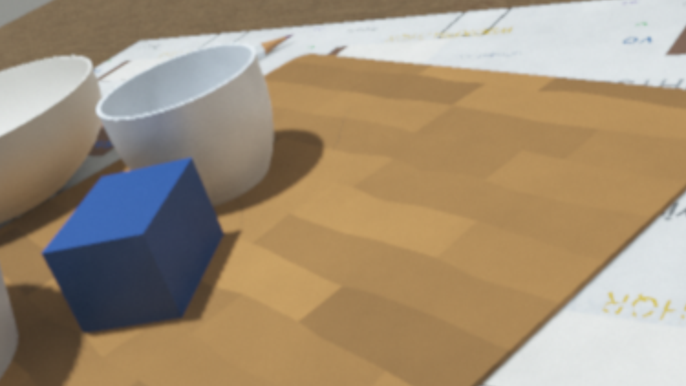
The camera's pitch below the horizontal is 27 degrees.
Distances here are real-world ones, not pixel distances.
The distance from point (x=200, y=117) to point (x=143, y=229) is 7.4 cm.
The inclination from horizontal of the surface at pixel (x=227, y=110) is 88 degrees.
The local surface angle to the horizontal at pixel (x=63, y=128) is 81 degrees.
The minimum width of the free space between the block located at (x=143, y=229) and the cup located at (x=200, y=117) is 1.4 cm.
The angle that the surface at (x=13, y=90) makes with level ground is 82 degrees.
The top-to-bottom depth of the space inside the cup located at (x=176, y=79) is 5.3 cm.
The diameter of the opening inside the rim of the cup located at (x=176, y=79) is 7.4 cm.
